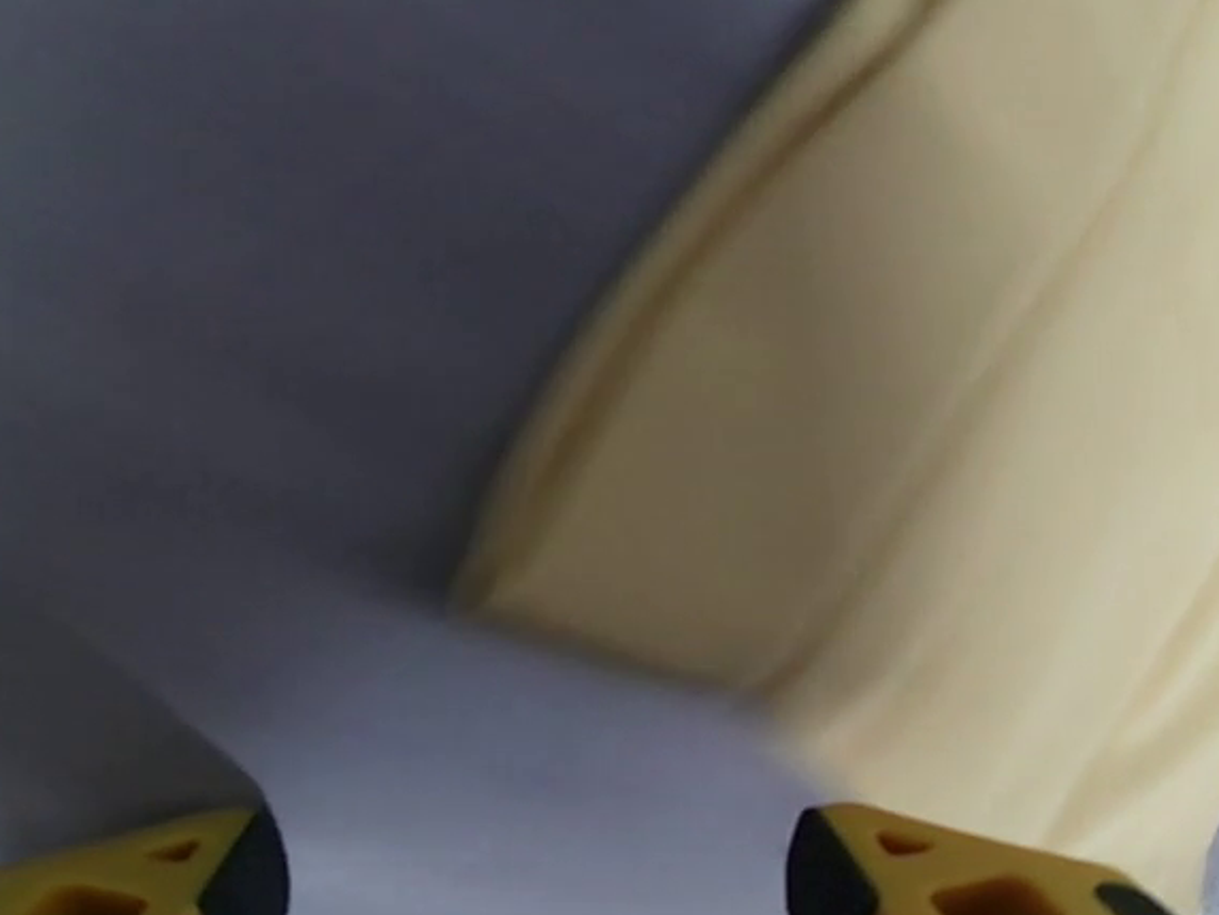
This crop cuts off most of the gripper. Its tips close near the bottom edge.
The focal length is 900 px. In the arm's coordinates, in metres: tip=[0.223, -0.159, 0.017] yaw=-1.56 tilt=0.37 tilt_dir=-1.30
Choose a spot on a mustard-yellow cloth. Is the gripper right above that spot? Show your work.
Mustard-yellow cloth: pixel (932, 448)
Spot straight below the gripper: (486, 804)
Offset right in the picture ≈ 0.059 m
Offset up in the picture ≈ 0.038 m
Picture right, in the arm's axes = (cos(yaw), sin(yaw)) = (cos(-1.56), sin(-1.56)) = (0.011, -1.000)
Picture up, in the arm's axes = (-sin(yaw), cos(yaw)) = (1.000, 0.011)
Move = offset right * picture right + offset up * picture up = 0.059 * (0.011, -1.000) + 0.038 * (1.000, 0.011) = (0.039, -0.059) m
New position = tip + move = (0.223, -0.159) + (0.039, -0.059) = (0.262, -0.218) m
Length of the move = sqrt(0.039^2 + (-0.059)^2) = 0.071 m
Lined up (within 0.02 m)? 0.071 >= 0.02, so no
